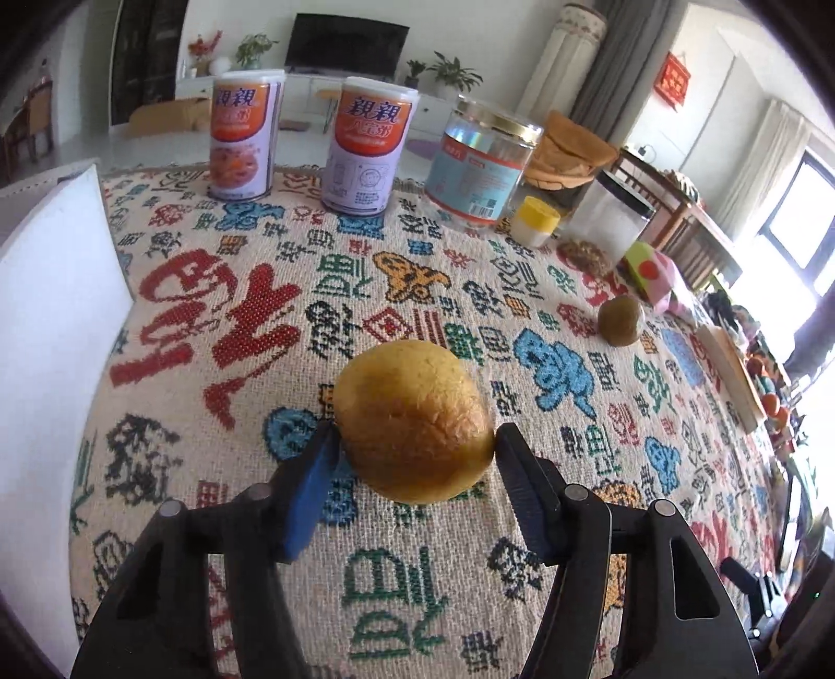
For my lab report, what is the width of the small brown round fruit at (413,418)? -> 5.4 centimeters
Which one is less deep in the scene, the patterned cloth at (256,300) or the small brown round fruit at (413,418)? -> the small brown round fruit
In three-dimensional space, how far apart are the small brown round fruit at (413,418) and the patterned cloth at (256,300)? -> 13.3 centimeters
